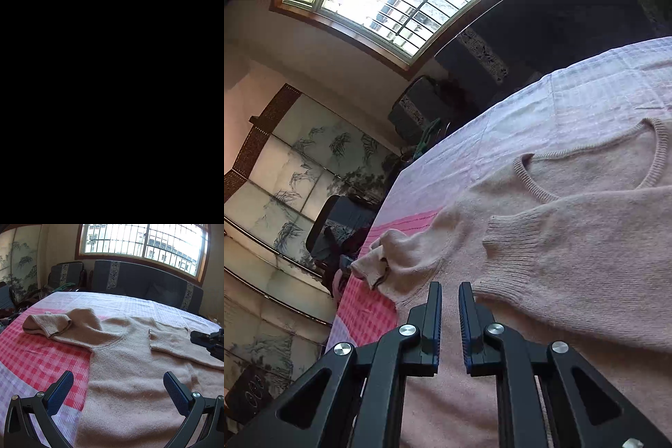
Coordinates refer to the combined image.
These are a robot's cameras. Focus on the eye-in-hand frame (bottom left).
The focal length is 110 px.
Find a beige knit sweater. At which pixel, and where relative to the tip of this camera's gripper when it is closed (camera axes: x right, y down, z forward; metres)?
(126, 362), offset (0.023, 0.015, 0.088)

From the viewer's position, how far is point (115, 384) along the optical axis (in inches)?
6.82

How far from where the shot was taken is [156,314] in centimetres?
46.3

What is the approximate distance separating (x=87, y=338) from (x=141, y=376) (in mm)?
151

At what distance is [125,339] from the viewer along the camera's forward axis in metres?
0.273

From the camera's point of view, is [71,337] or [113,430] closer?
[113,430]

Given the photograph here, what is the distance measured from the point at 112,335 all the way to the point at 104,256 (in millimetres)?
1480

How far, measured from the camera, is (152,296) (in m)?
1.192

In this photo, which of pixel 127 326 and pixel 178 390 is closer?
pixel 178 390

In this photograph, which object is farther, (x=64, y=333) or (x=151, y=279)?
(x=151, y=279)

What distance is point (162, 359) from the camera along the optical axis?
0.229 metres

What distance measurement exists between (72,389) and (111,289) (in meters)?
1.326

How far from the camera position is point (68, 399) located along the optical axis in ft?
0.493

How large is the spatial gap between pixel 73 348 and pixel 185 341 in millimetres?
345

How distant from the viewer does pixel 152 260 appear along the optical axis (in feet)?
3.992

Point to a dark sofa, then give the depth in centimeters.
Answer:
(143,280), 116.0 centimeters

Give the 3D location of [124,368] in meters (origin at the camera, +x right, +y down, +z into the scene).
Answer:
(0.024, 0.065, 0.205)

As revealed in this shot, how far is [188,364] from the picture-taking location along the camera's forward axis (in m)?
0.215

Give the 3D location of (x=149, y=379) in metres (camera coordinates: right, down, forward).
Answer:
(0.074, 0.086, 0.188)
